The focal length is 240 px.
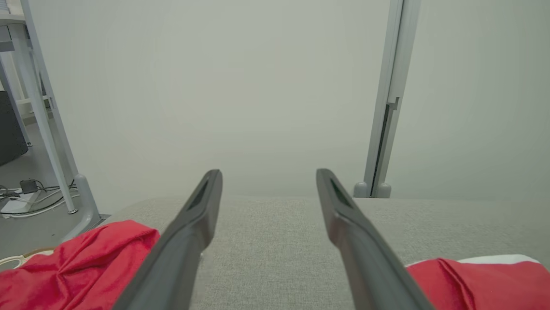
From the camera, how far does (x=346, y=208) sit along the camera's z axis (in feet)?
0.262

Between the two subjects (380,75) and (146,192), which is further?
(146,192)

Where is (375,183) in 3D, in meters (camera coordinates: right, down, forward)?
(0.323, 0.090, 0.755)

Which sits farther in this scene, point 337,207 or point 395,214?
point 395,214

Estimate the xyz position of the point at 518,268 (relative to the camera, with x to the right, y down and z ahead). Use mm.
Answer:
(229, 106, 207)

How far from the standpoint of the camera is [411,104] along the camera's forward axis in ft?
2.118

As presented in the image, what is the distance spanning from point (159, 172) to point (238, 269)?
0.625 metres

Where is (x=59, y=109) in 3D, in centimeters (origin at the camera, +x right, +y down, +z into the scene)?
(-67.7, -14.5, 72.1)

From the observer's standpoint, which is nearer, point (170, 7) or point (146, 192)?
point (170, 7)

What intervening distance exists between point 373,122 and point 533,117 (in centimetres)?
43.9

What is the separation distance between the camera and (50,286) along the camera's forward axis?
0.665ft

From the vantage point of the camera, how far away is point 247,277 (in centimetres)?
25.9

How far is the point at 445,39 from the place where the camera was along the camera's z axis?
1.898 feet

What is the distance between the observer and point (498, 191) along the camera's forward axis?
0.716 metres

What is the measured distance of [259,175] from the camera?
763mm

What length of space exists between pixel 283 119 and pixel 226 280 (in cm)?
50.2

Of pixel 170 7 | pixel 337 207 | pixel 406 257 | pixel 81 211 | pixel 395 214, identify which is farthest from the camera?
pixel 81 211

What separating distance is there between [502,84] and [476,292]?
67.5 centimetres

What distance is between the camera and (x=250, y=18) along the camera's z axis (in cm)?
60.0

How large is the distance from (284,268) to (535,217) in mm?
420

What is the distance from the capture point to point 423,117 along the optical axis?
2.148ft

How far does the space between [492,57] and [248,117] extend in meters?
0.655

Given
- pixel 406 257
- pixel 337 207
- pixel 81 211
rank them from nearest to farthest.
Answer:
pixel 337 207, pixel 406 257, pixel 81 211
